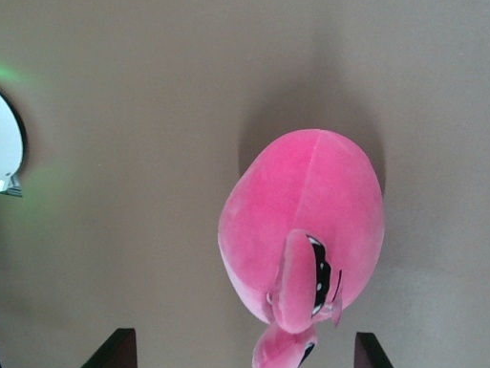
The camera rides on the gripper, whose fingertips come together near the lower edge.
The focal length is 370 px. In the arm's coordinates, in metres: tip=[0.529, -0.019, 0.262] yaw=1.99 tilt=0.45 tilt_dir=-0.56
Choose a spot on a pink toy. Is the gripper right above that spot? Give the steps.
Pink toy: pixel (301, 227)
Spot straight below the gripper: (294, 279)
Error right in the picture ≈ -0.008 m
Error up in the picture ≈ 0.019 m
Picture right, in the arm's axes = (cos(yaw), sin(yaw)) = (cos(1.99), sin(1.99)) = (-0.407, 0.913)
Picture up, in the arm's axes = (-sin(yaw), cos(yaw)) = (-0.913, -0.407)
Move = error right × picture right + error up × picture up = -0.008 × (-0.407, 0.913) + 0.019 × (-0.913, -0.407) = (-0.014, -0.015) m
Target = tip + move = (0.529, -0.019) + (-0.014, -0.015) = (0.515, -0.034) m
Distance to move = √((-0.014)² + (-0.015)²) = 0.021 m
Lined up (within 0.02 m)? 0.021 ≥ 0.02, so no
